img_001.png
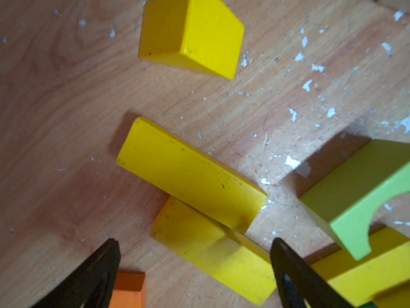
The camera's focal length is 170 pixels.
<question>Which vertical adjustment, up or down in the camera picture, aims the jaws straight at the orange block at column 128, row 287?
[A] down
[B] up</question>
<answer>A</answer>
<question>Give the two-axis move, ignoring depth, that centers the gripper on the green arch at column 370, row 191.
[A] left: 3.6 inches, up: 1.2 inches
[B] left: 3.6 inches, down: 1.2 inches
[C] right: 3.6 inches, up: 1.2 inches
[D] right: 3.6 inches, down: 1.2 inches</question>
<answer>C</answer>
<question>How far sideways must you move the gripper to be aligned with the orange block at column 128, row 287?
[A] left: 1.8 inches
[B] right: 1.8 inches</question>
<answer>A</answer>
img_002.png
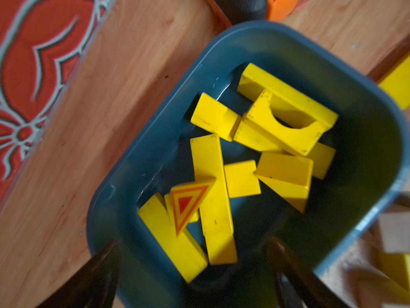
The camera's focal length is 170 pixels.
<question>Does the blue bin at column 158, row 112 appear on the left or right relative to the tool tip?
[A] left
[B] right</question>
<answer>A</answer>
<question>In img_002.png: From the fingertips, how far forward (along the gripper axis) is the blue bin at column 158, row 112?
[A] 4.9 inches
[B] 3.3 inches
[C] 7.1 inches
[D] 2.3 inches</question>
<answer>B</answer>
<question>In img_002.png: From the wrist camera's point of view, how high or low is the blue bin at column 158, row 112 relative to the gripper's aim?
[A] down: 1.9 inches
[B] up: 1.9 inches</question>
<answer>B</answer>
